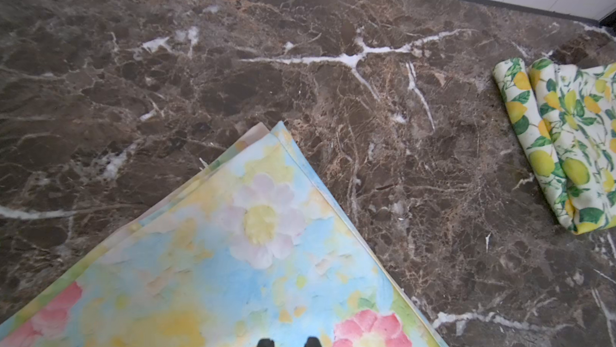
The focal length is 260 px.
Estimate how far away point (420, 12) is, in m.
0.28
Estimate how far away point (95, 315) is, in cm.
13.8
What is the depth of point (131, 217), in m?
0.15
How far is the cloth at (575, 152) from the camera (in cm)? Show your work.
Physical size ≈ 17.1 cm
Opposite edges: (575, 65), (575, 232)
Apparent size = 232 - 65 = 167 px
Distance from the camera = focal length × physical size / apparent size = 260 × 17.1 / 167 = 26.6 cm
